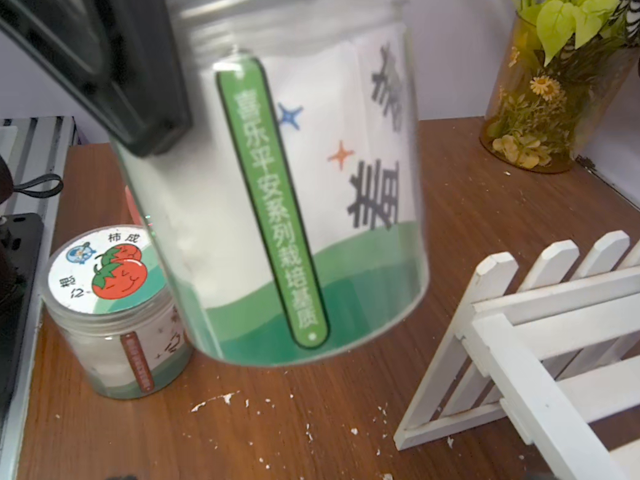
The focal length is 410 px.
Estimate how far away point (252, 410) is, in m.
0.322
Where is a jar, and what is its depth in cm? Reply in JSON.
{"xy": [104, 288], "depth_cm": 27.3}
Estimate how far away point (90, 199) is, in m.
0.485
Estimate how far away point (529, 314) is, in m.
0.219
